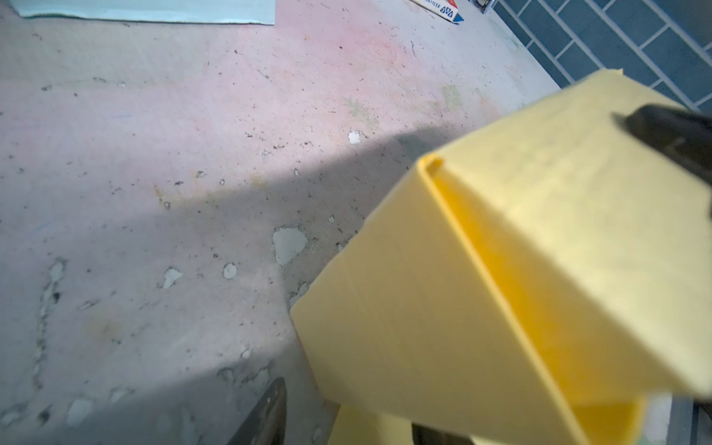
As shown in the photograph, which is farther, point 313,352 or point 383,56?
point 383,56

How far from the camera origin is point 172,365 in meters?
0.10

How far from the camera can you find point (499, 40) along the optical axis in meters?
0.45

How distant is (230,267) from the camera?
12.0 centimetres

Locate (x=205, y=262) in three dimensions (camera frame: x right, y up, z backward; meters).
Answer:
(-0.066, -0.009, -0.117)

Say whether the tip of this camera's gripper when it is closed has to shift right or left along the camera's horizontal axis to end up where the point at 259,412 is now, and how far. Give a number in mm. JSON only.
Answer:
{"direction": "left", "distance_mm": 26}

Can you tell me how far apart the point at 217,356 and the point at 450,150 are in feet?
0.37

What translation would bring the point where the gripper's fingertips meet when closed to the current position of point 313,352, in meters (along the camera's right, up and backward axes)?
(-0.013, 0.007, -0.013)

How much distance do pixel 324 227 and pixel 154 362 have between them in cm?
9.6

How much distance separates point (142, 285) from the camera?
0.10m

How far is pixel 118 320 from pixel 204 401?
45 millimetres

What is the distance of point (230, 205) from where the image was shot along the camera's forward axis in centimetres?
13.3

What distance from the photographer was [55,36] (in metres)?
0.13

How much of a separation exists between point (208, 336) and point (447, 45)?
422mm

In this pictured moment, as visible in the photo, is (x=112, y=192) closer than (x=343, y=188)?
Yes

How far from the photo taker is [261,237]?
5.22 inches

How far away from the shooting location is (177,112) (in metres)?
0.14

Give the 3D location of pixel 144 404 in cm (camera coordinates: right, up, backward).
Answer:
(-7.4, -5.4, -9.0)

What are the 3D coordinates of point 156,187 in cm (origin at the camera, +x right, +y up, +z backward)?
(-9.3, 2.5, -12.2)

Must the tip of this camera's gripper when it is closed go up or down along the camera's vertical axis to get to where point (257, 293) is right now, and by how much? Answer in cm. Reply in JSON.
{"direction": "up", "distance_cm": 2.8}

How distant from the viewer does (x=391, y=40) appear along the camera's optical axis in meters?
0.28

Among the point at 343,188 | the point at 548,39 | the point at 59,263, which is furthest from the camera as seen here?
the point at 548,39

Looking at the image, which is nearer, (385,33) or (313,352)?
(313,352)

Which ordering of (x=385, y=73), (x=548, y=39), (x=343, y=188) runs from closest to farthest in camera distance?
(x=343, y=188) → (x=385, y=73) → (x=548, y=39)

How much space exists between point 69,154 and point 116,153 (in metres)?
0.02

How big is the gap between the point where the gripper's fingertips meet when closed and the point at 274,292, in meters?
0.05

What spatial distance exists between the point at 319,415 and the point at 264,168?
125mm
